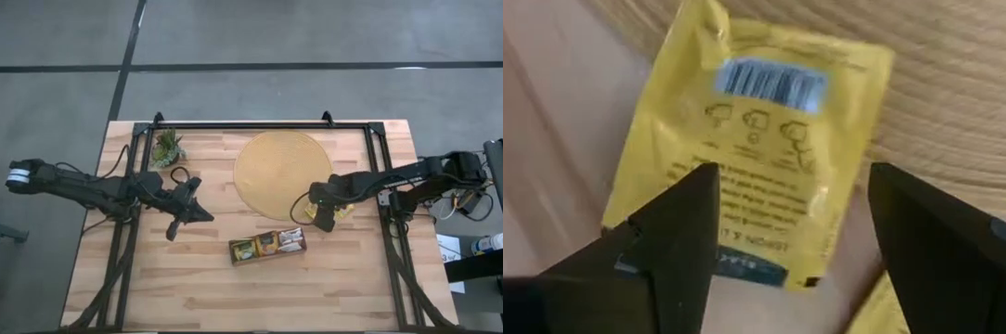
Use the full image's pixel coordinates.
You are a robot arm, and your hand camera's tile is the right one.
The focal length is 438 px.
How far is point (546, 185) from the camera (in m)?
0.129
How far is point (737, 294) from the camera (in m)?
0.134
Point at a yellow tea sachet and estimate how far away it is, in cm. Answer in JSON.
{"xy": [757, 142], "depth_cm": 11.9}
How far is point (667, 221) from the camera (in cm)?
7.3
